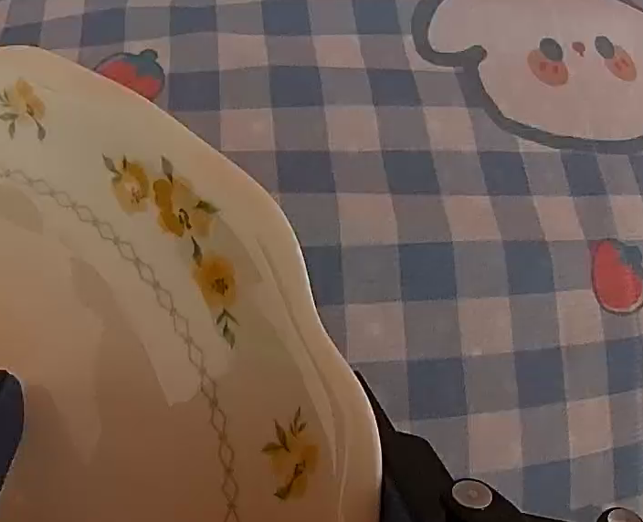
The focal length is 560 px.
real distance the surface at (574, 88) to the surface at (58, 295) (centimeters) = 17.0
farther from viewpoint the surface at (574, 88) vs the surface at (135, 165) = surface at (574, 88)
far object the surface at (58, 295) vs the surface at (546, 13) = surface at (546, 13)
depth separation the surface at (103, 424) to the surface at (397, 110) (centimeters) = 5.0
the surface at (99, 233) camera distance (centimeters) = 11.6
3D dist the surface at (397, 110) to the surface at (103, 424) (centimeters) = 11.5
